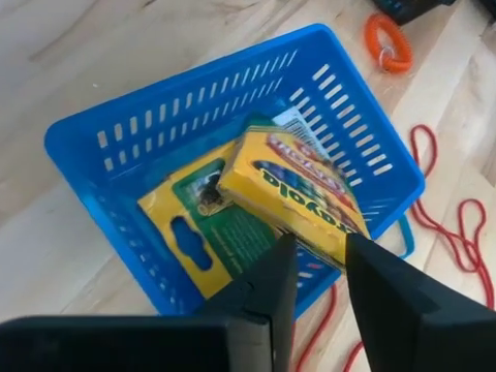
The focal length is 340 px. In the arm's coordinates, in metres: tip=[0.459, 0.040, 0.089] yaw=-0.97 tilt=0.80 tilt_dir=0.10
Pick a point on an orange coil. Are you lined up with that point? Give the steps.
Orange coil: at (396, 63)
Where the gripper would land if lowered vertically: (314, 250)
Offset right in the picture ~ 0.128 m
Offset up in the picture ~ 0.180 m
Picture right, in the arm's axes = (cos(yaw), sin(yaw)) = (cos(-0.97), sin(-0.97)) = (0.565, -0.825)
Picture up, in the arm's axes = (-sin(yaw), cos(yaw)) = (0.825, 0.565)
Move = offset right * picture right + offset up * picture up = 0.128 * (0.565, -0.825) + 0.180 * (0.825, 0.565) = (0.221, -0.004) m
Target = tip + move = (0.459, 0.040) + (0.221, -0.004) = (0.680, 0.036) m
Length of the move = sqrt(0.221**2 + (-0.004)**2) = 0.221 m
Lined up (within 0.02 m)? 0.221 >= 0.02, so no
